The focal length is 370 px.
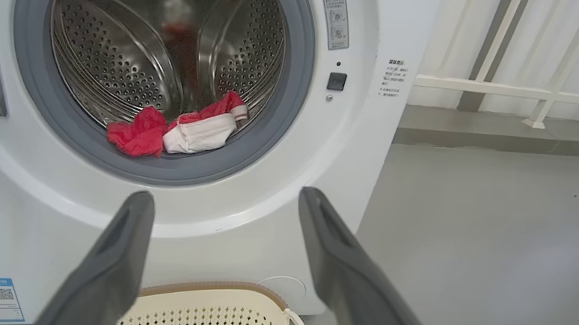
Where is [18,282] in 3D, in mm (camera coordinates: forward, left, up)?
(480, 389, -177)

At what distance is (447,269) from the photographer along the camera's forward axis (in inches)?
35.49

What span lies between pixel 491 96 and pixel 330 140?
149.6cm

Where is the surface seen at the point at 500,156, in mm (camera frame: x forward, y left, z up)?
(1469, -784, 26)

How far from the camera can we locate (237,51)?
737 millimetres

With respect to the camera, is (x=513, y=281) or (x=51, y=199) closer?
(x=51, y=199)

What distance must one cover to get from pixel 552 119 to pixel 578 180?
466mm

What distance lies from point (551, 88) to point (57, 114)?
6.063 feet

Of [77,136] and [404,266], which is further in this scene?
[404,266]

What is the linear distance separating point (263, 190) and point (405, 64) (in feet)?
0.802

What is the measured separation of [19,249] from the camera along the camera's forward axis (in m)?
0.447

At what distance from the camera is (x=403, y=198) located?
1.116 meters

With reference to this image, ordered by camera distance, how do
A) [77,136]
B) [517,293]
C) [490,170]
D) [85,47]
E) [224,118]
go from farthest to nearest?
[490,170] > [517,293] > [85,47] > [224,118] > [77,136]

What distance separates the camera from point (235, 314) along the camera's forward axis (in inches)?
22.84

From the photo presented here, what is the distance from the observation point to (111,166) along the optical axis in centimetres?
43.8

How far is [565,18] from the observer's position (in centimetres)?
146.5

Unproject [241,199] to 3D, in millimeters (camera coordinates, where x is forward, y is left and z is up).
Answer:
(517, 69, -52)

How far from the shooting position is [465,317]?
79.1 centimetres

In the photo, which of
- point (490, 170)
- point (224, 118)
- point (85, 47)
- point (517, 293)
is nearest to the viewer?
point (224, 118)

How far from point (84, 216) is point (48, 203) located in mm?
49

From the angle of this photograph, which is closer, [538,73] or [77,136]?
[77,136]

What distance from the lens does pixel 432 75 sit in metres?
1.533

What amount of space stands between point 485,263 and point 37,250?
94.9 centimetres
